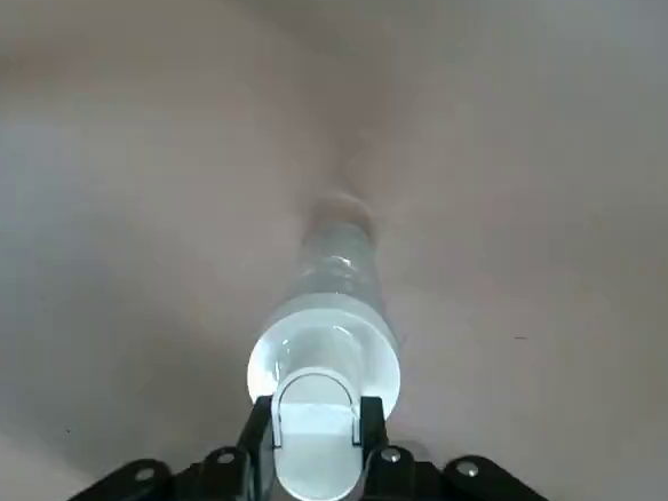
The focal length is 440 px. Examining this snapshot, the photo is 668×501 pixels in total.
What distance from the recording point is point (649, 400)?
40.1cm

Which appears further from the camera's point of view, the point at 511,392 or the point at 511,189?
the point at 511,392

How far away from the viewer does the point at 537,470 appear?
42.4 centimetres

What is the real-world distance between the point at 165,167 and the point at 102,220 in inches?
3.04

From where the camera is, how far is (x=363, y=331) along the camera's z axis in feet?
0.555

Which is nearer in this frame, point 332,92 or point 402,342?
point 332,92

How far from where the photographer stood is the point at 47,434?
0.452 m

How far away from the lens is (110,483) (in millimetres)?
100

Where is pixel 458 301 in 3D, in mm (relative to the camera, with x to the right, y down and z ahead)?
(112, 46, 394)

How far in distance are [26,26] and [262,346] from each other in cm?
37.1

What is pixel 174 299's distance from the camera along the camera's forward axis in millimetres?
412

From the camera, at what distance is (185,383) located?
0.429 meters

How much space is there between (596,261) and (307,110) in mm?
281

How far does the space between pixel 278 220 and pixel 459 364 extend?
0.212 m

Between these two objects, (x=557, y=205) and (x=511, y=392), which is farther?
(x=511, y=392)

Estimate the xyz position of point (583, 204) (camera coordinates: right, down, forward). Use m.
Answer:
(0.212, -0.039, 0.369)

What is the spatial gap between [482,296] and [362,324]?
25.4 cm

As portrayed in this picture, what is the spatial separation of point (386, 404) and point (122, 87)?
0.345 metres

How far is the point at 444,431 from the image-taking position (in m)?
0.421

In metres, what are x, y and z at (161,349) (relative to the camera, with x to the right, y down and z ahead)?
(-0.164, 0.095, 0.423)

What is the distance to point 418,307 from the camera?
0.398 meters
